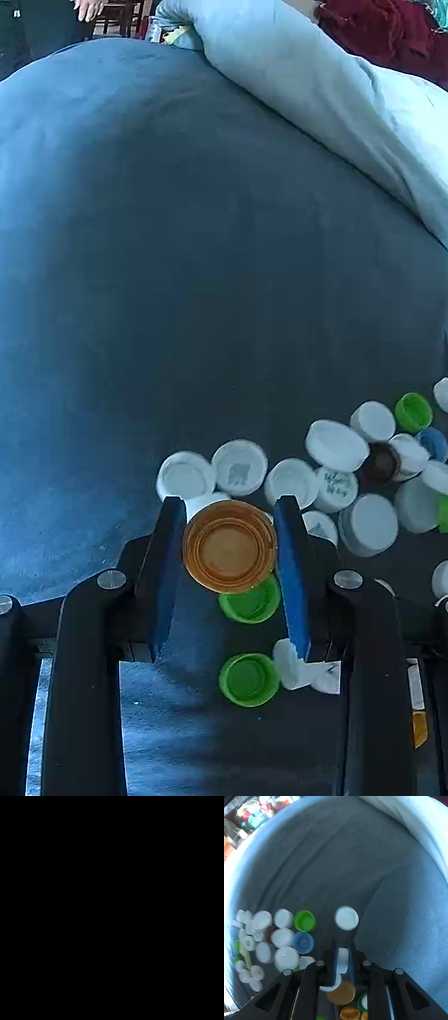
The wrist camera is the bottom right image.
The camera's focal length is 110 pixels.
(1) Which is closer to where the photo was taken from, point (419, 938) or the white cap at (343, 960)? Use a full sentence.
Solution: Depth-wise, of point (419, 938) and the white cap at (343, 960), the nearer is the white cap at (343, 960).
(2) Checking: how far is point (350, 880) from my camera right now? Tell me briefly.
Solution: Point (350, 880) has a depth from the camera of 16.5 centimetres.
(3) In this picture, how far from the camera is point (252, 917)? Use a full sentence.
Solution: Seen from the camera, point (252, 917) lies at a depth of 17.4 centimetres.
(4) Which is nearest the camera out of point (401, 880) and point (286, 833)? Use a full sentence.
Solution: Measured from the camera, the closer of point (401, 880) and point (286, 833) is point (401, 880).
